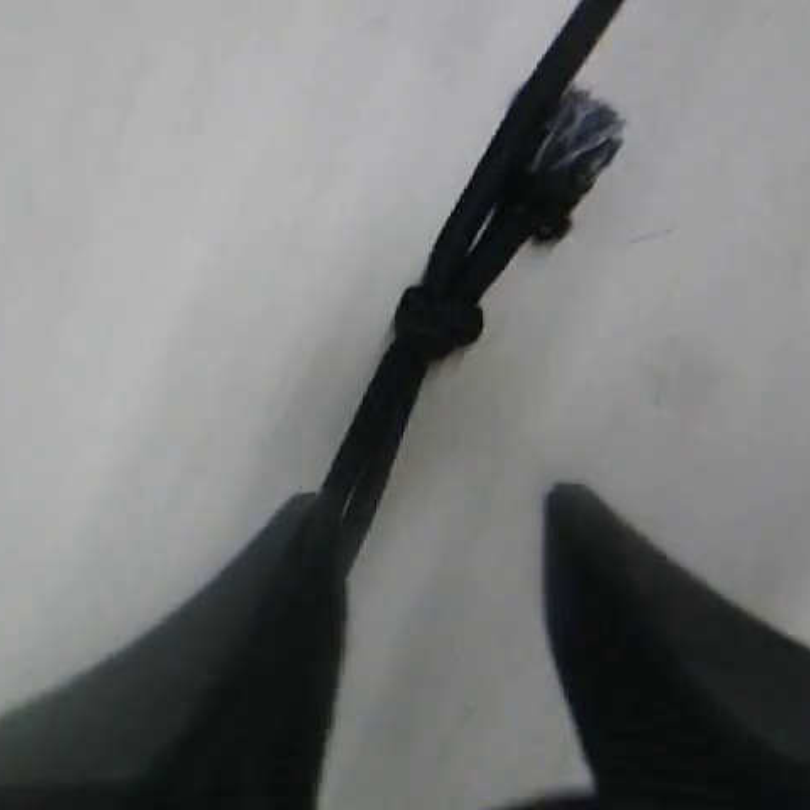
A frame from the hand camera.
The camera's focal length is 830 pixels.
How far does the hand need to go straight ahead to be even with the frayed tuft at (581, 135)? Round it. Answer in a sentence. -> The approach depth from the fingertips to the frayed tuft at (581, 135) is about 0.10m.
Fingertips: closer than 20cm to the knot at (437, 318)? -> yes
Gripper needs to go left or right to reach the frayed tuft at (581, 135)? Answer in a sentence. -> From the hand's current position, the frayed tuft at (581, 135) is to the right.
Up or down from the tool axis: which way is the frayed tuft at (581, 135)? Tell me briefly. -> Shift up.
